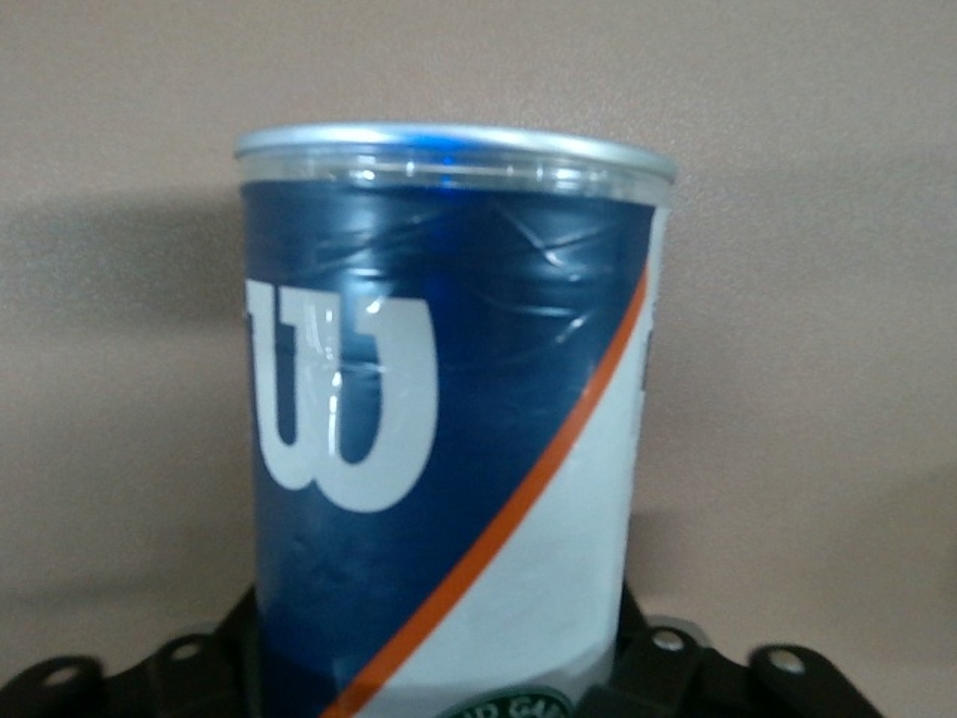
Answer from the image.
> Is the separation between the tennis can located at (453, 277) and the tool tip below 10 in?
yes
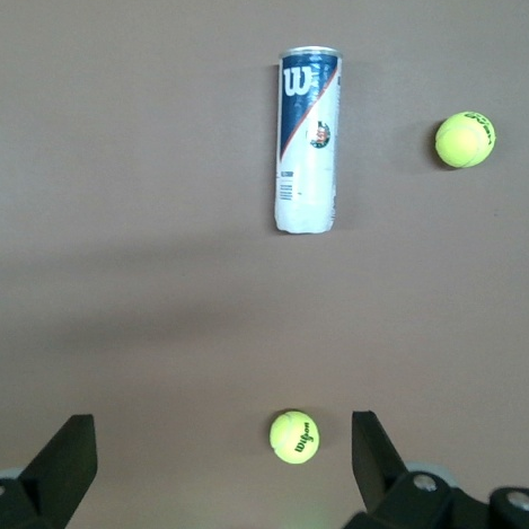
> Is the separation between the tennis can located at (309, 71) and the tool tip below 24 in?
yes
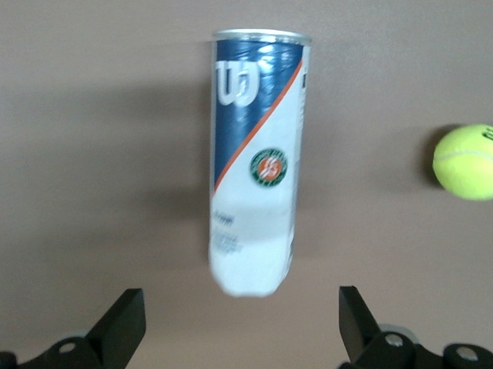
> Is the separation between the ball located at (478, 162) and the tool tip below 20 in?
yes
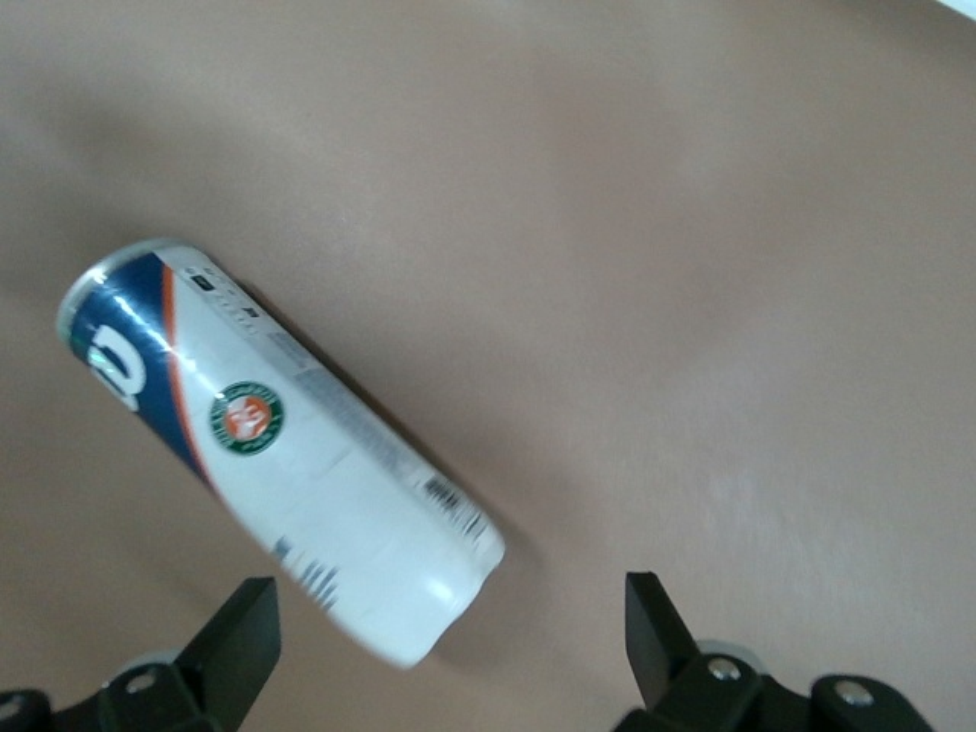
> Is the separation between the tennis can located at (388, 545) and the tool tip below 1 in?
no
